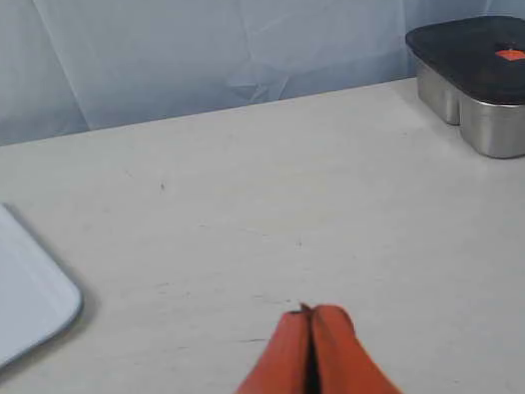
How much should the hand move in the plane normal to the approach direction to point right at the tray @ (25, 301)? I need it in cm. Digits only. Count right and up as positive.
-22.0, -12.6

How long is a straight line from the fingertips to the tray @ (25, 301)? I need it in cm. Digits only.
35.1

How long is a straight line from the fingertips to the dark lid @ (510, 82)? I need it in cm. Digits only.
42.1

